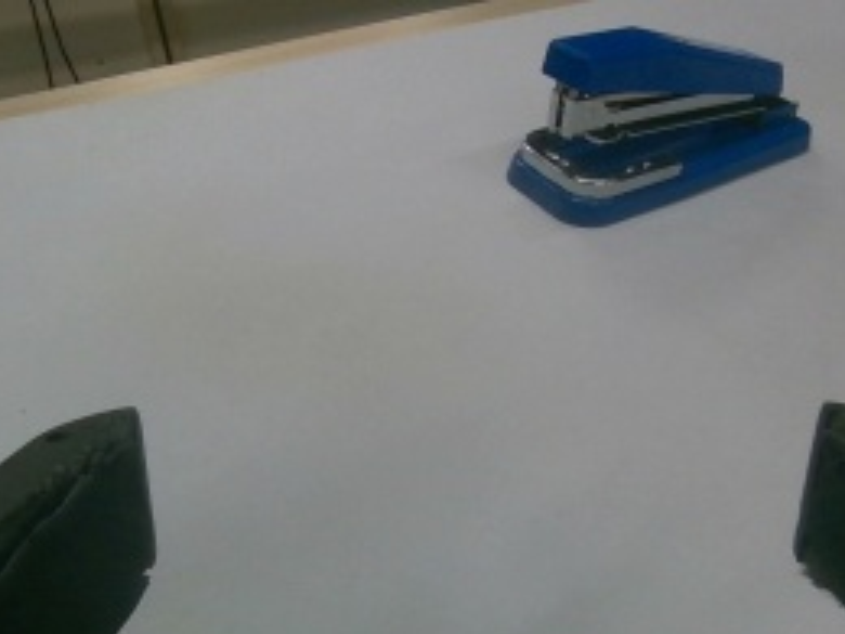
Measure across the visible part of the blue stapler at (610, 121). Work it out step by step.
True span ≈ 11.5 cm
Endpoints: (515, 156), (778, 62)
Span in pixels = sqrt((778 - 515)^2 + (156 - 62)^2) = 279 px
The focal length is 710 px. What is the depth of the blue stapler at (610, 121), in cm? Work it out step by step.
Distance = focal length * true span / span in pixels = 710 * 11.5 / 279 = 29.3 cm
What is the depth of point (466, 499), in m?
0.181
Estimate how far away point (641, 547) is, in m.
0.169
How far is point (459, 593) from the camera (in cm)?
16.2
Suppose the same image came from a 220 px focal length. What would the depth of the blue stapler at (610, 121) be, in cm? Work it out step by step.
Distance = focal length * true span / span in pixels = 220 * 11.5 / 279 = 9.1 cm
